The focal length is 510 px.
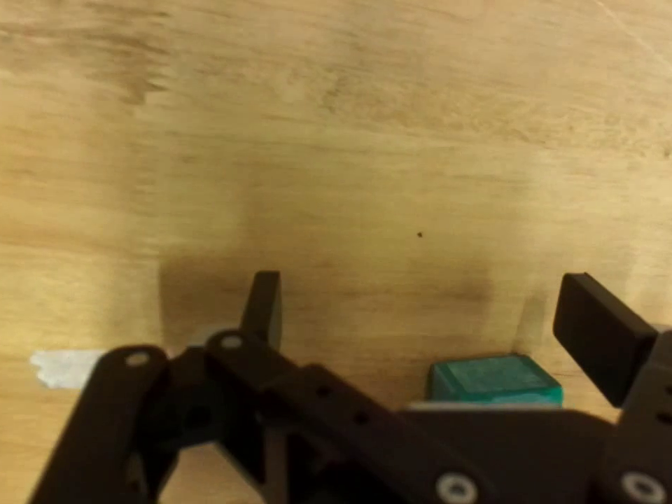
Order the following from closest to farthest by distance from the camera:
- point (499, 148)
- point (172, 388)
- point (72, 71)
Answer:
point (172, 388)
point (72, 71)
point (499, 148)

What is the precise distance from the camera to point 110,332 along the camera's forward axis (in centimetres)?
15.7

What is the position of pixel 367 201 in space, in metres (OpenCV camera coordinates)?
(0.010, -0.016, 0.159)

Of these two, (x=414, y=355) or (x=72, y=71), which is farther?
(x=414, y=355)

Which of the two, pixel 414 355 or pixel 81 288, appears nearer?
pixel 81 288

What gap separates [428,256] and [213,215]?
0.069 metres

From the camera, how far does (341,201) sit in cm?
15.8

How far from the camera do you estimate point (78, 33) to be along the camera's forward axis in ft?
0.446

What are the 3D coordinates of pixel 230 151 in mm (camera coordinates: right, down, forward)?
(-31, -29, 149)

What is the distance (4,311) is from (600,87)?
0.193m

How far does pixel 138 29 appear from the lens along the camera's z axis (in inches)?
5.42

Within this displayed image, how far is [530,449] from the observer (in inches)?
3.45

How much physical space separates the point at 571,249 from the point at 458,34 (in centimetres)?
8.0

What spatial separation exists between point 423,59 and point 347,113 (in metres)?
0.027

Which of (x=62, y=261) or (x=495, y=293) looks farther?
(x=495, y=293)

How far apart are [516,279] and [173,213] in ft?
0.371

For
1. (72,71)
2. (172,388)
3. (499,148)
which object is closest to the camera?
(172,388)

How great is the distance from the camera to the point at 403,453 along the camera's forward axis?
75 mm

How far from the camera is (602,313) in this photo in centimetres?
13.7

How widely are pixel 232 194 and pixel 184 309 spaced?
0.039m

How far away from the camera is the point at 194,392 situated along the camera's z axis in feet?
0.361

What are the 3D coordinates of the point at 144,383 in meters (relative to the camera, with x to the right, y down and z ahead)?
(-0.036, 0.025, 0.097)

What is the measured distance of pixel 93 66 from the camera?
13.8 cm
